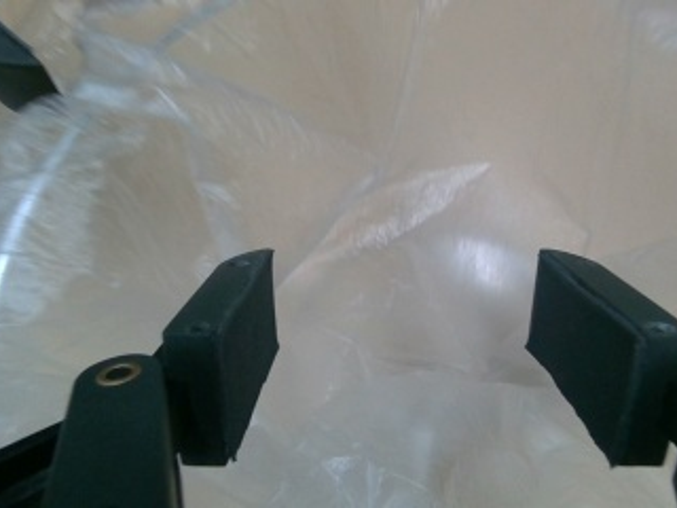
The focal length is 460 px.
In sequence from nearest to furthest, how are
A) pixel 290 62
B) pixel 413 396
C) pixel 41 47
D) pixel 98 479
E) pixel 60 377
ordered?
pixel 98 479 → pixel 413 396 → pixel 60 377 → pixel 290 62 → pixel 41 47

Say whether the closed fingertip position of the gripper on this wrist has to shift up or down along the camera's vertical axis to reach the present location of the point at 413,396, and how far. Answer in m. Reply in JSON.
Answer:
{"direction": "down", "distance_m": 0.062}

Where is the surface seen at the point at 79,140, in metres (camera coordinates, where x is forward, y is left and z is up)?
(0.314, 0.171, 0.075)

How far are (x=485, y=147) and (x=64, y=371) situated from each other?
10.53 inches

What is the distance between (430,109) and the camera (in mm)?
264

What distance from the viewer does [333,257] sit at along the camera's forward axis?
0.25m

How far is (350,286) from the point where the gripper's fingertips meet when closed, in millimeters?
132

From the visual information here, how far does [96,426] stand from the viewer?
0.06 metres

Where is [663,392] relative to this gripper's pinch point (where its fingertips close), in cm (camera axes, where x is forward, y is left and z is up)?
(-4.7, -3.2, -1.4)

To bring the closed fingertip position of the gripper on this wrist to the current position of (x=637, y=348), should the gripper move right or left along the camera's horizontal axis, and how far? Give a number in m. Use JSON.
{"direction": "right", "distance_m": 0.028}

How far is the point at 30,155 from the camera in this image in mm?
322

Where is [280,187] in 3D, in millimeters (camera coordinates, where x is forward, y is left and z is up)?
(271, 33, 39)

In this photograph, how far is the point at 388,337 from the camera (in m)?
0.23

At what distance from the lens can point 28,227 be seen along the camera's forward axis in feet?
1.00

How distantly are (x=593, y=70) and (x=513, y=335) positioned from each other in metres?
0.16

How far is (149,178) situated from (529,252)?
0.751ft

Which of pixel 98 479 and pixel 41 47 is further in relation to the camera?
pixel 41 47

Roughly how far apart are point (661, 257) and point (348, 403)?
0.552ft

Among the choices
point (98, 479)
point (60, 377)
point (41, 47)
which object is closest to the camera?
point (98, 479)

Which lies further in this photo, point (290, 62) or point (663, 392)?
point (290, 62)

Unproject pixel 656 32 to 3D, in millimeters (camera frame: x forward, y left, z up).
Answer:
(247, -180, 125)

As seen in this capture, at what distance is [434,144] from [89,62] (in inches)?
9.89

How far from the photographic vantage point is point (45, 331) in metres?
0.28

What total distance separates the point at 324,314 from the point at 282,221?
60 millimetres

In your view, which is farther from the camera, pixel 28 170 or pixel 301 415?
pixel 28 170

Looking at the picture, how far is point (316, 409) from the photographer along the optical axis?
0.750ft

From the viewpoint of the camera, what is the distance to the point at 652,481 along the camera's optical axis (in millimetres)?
188
